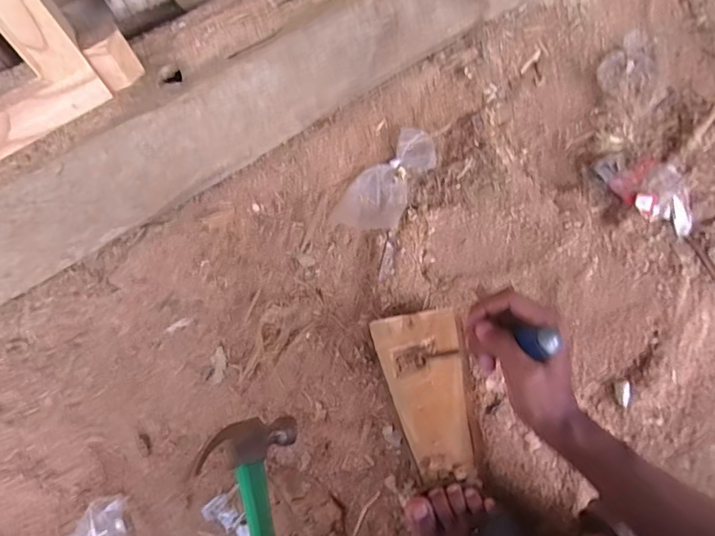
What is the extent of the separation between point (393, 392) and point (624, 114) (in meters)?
0.503

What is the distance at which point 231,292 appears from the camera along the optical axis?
66.2 centimetres

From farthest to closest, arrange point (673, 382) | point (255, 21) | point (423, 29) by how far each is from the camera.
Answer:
point (423, 29)
point (255, 21)
point (673, 382)

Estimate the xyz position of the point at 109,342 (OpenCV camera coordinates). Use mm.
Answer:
(-328, 98, 650)

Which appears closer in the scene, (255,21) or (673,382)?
(673,382)

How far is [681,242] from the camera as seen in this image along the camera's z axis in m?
0.616

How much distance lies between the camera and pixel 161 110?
1.918 feet

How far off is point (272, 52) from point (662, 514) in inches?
23.70

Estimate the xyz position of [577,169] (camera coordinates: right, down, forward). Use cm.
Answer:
(30.6, -13.7, 68.2)

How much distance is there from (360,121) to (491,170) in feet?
0.673

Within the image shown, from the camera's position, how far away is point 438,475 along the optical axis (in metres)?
0.544

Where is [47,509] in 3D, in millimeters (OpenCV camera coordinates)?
(-367, 285, 581)

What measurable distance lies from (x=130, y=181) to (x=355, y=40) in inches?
13.64

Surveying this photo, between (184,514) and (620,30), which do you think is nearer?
(184,514)

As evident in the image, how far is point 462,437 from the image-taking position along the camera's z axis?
0.557 meters

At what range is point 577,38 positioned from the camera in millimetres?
745

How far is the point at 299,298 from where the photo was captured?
64.6cm

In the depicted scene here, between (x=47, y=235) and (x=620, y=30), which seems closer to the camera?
(x=47, y=235)

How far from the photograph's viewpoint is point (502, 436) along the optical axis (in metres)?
0.565

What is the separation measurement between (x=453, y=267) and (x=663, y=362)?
0.878 feet

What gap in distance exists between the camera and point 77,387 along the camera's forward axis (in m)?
0.634

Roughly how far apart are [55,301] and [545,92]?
0.758 meters

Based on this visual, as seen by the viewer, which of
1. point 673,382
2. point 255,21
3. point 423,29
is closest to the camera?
point 673,382
